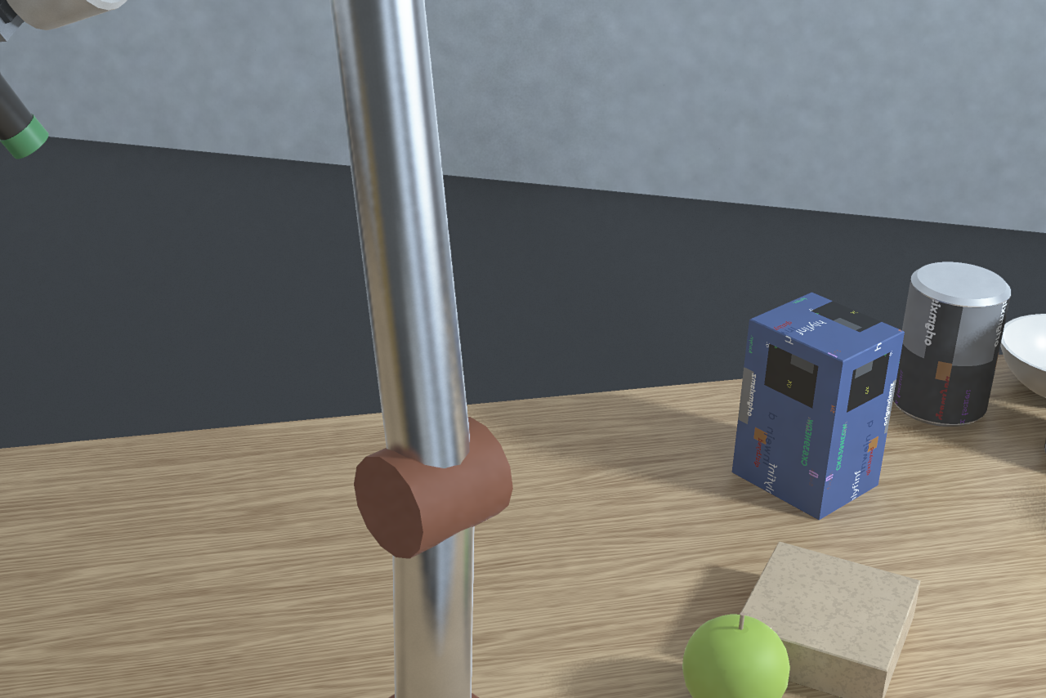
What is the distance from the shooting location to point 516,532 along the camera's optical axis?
0.982 metres

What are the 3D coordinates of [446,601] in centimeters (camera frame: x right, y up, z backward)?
(-3.7, -12.3, -70.7)

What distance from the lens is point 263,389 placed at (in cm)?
283.7

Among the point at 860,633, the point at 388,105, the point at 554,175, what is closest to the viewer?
the point at 388,105

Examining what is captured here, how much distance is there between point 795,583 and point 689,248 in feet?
8.684

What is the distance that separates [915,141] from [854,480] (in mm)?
2764

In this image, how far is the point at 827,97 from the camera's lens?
141.76 inches

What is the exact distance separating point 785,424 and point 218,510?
39.4cm

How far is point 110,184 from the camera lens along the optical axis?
3.755 m

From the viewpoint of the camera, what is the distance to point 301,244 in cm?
345.3

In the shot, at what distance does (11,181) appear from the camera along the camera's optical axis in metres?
3.749

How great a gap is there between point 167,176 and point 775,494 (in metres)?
3.053

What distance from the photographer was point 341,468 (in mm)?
1046

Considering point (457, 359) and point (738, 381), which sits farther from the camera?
point (738, 381)

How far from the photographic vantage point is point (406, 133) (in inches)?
24.31

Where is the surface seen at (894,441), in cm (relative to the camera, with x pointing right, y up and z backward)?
(28.2, -7.0, -110.2)
